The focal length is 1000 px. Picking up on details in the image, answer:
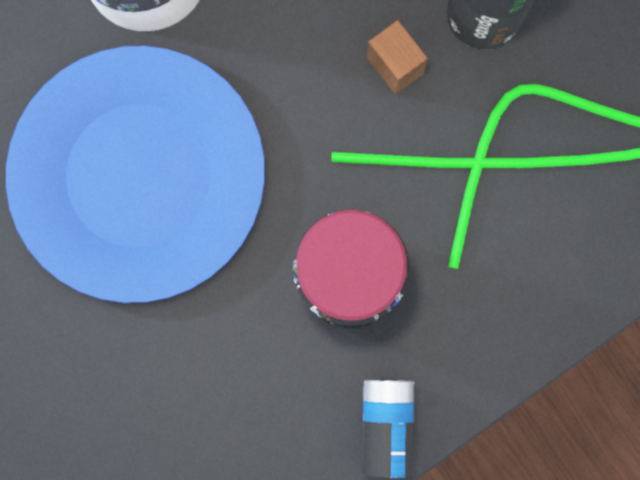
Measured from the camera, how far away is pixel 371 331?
679 millimetres

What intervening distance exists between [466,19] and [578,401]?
88.1 centimetres

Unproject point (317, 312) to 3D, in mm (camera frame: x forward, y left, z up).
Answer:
(597, 2, -43)

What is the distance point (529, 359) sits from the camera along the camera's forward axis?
0.674 meters

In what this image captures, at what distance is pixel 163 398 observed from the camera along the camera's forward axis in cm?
67.8

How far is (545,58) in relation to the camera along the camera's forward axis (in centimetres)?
69.7

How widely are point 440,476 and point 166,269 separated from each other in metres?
0.832

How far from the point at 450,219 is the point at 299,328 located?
0.128m

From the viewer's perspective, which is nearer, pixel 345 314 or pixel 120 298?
pixel 345 314

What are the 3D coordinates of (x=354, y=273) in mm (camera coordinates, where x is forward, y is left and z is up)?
(580, -20, -20)

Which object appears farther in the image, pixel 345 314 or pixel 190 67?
pixel 190 67

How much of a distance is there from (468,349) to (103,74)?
31.5 cm

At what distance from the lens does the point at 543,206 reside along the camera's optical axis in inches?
26.98

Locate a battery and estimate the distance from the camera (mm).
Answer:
[388,428], 639 mm

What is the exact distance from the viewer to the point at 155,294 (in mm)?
670

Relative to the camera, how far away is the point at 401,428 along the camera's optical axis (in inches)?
25.24

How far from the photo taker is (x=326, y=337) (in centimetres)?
67.9
